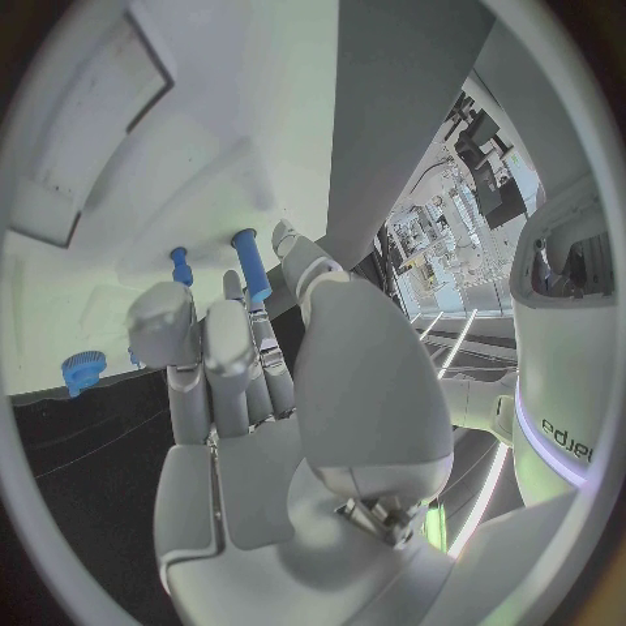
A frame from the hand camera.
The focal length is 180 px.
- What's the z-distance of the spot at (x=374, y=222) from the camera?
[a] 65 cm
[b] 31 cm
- b
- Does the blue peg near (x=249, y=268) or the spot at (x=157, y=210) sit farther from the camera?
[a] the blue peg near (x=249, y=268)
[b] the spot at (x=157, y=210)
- a
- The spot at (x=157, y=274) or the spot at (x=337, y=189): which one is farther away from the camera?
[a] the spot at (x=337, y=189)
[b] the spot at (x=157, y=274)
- a
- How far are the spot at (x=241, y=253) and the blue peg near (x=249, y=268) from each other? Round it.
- 1 cm.
